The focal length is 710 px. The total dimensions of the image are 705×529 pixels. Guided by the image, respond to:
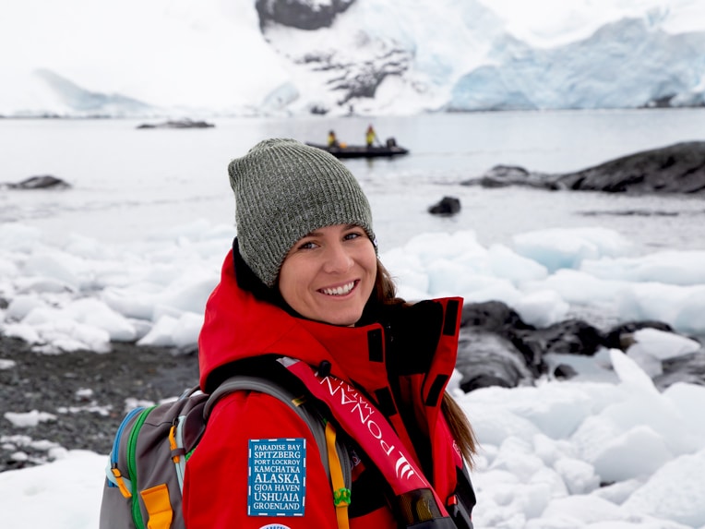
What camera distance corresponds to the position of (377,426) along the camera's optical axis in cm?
127

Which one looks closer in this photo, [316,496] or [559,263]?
[316,496]

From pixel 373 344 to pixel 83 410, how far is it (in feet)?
11.8

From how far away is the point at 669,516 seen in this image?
304 cm

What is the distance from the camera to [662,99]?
70.1 meters

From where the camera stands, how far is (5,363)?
5.10 m

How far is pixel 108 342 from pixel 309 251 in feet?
16.0

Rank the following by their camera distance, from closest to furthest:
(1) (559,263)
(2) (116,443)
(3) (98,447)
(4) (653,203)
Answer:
1. (2) (116,443)
2. (3) (98,447)
3. (1) (559,263)
4. (4) (653,203)

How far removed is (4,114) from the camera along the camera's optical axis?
7819cm

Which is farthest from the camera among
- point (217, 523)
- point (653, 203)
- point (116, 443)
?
point (653, 203)

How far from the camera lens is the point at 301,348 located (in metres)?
1.29

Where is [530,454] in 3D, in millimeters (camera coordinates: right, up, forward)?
(929, -995, 3688)

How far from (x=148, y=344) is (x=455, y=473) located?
484 cm

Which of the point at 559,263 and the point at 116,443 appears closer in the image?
the point at 116,443

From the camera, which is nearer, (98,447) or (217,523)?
(217,523)

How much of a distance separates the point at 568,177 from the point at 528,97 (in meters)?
50.2

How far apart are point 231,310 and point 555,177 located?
67.1ft

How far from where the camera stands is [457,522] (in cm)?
145

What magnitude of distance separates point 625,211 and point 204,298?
1144 cm

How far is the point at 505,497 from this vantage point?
323cm

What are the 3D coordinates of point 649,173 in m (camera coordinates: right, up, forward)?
(7.85, 2.42, 18.59)

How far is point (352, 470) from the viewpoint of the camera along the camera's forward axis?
4.14 ft

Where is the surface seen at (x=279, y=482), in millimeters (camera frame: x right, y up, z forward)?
(-114, -339, 1104)
